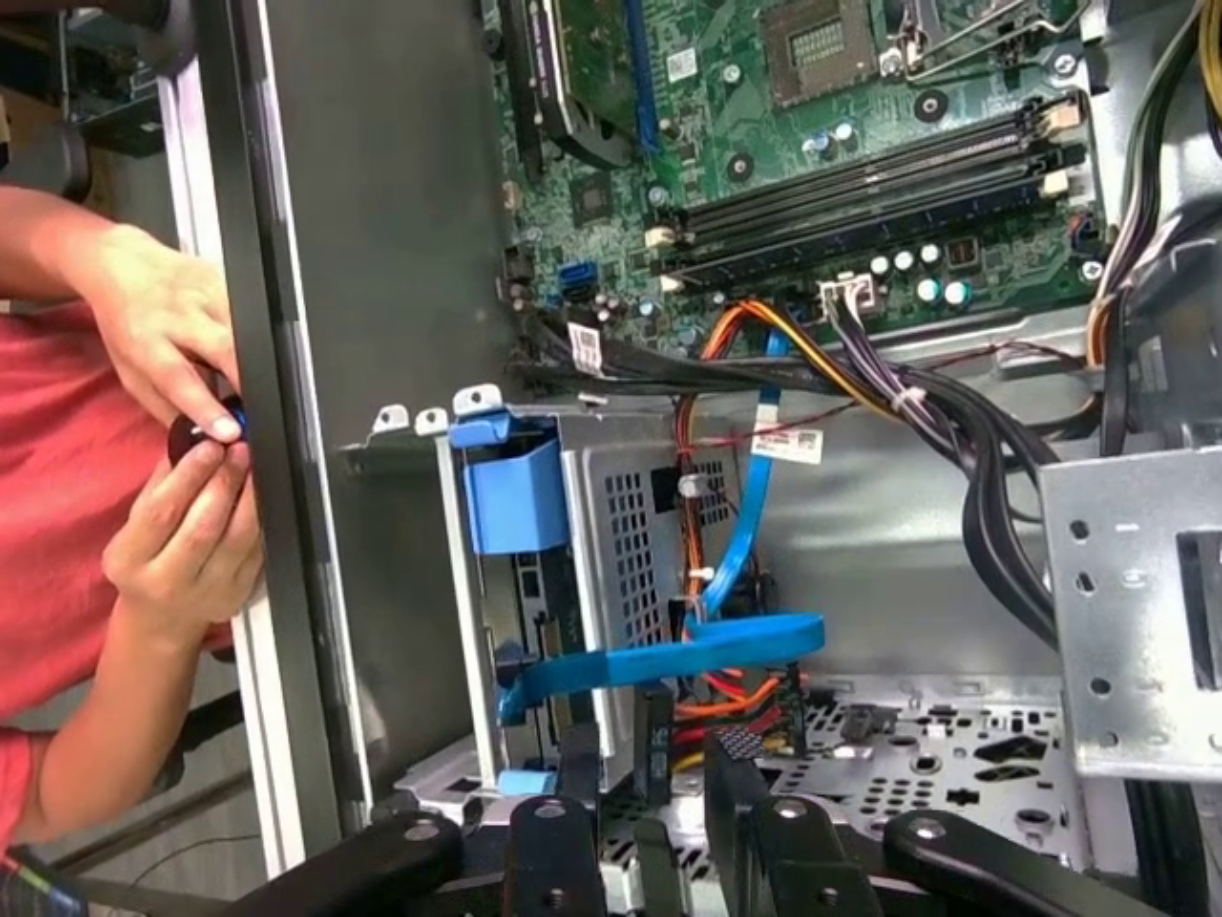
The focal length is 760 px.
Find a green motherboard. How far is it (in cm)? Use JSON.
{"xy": [787, 106], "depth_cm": 30.6}
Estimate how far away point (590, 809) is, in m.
0.119
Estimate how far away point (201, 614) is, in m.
0.490
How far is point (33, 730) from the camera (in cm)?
62.1
